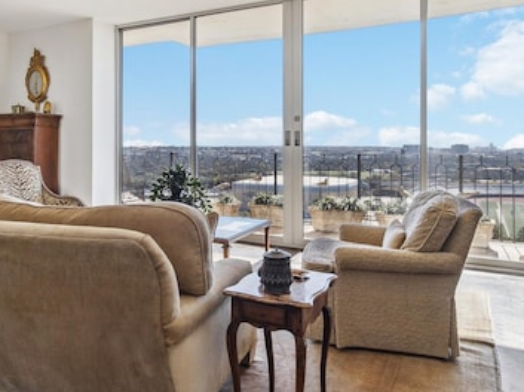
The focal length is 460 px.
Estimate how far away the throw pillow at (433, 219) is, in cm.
231.6
